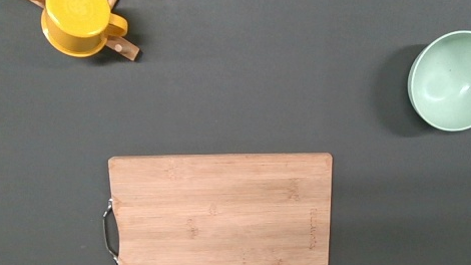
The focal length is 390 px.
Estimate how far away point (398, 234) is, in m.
0.636
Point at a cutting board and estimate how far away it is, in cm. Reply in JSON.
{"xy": [218, 226], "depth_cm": 60.3}
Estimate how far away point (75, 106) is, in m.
0.559
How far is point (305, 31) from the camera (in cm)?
55.4
